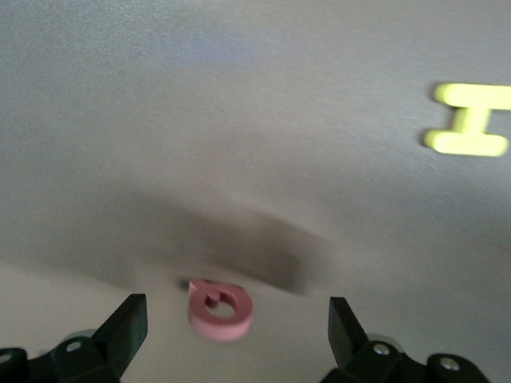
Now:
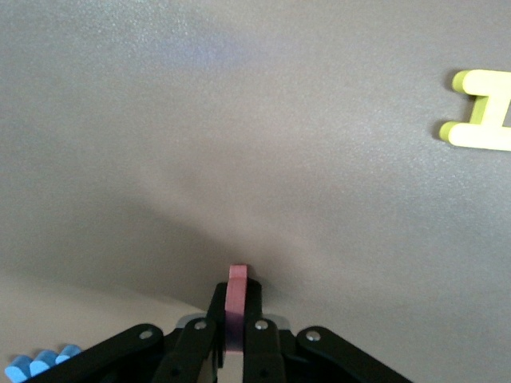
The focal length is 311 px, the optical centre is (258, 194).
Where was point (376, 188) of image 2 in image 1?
[368, 189]
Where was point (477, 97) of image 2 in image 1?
[458, 108]
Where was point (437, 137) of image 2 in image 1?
[424, 144]
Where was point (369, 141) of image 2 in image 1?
[361, 145]
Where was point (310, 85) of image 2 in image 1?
[308, 94]
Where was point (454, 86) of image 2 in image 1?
[437, 98]
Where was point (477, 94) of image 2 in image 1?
[459, 106]
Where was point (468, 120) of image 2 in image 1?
[451, 129]
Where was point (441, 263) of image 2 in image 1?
[430, 261]
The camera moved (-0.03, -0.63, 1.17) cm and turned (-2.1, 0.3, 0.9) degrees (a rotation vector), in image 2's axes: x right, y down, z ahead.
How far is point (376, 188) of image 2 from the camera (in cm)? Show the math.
Match in image 1: (368, 189)
Lens distortion: small
Without the rotation = (368, 189) rotated by (2.1, -0.3, -0.9) degrees = (366, 176)
Shift in y = 176 - 188 = -12 px
Pixels from centre = 176 - 194 = -18 px
Depth = (focal length · move down - pixels from centre · move ahead) / shift = (311 · (-0.63) - (-18) · 1.17) / (-12) = (-195.93 - (-21.06)) / (-12) = -174.87 / (-12) = 14.6 cm
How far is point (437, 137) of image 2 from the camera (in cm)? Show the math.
Match in image 1: (424, 144)
Lens distortion: small
Without the rotation = (424, 144) rotated by (2.1, -0.3, -0.9) degrees = (422, 130)
Shift in x = 422 - 437 = -15 px
Pixels from centre = 422 - 258 = 164 px
Depth = (focal length · move right - pixels from centre · move ahead) / shift = (311 · (-0.03) - 164 · 1.17) / (-15) = (-9.33 - 191.88) / (-15) = -201.21 / (-15) = 13.4 cm
